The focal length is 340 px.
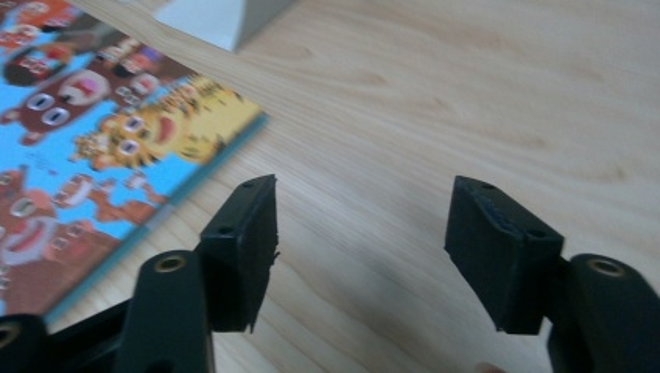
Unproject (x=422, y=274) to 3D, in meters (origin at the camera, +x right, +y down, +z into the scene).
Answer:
(0.035, 0.034, 0.129)

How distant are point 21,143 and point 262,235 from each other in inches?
6.41

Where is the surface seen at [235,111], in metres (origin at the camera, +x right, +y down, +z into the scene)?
(-0.046, -0.037, 0.168)

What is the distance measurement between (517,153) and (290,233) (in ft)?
0.357

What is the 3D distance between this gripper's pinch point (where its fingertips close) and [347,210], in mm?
33

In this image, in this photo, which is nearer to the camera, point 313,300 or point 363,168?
point 313,300

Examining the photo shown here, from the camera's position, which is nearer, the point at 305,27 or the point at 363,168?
the point at 363,168

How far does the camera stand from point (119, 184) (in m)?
0.150

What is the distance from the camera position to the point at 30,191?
0.152 meters

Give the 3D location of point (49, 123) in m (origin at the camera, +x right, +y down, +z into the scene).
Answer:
(-0.145, -0.033, 0.174)

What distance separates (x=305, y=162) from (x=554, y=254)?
11.1 centimetres

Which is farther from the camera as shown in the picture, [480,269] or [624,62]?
[624,62]

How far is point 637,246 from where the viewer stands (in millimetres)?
127

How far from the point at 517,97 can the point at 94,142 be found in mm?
212

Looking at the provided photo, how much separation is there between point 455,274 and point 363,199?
47mm

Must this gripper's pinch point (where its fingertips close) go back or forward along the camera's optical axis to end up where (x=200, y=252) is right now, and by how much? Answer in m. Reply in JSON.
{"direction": "back", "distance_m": 0.042}

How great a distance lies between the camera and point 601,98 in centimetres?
16.6

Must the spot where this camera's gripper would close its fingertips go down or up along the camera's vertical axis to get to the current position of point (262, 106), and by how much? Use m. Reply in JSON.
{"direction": "up", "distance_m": 0.049}

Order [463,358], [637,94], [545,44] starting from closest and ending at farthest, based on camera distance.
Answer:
[463,358] → [637,94] → [545,44]

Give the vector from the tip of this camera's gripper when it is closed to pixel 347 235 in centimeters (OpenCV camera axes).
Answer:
(-0.1, 1.4, 2.7)

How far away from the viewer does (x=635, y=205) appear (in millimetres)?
136

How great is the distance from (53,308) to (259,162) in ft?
0.321

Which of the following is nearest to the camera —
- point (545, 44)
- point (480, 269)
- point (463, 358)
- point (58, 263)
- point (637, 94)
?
point (480, 269)

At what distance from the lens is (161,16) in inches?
9.27

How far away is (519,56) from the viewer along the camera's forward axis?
186 mm

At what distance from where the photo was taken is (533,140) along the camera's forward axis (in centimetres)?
15.6

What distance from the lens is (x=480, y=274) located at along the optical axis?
83 mm
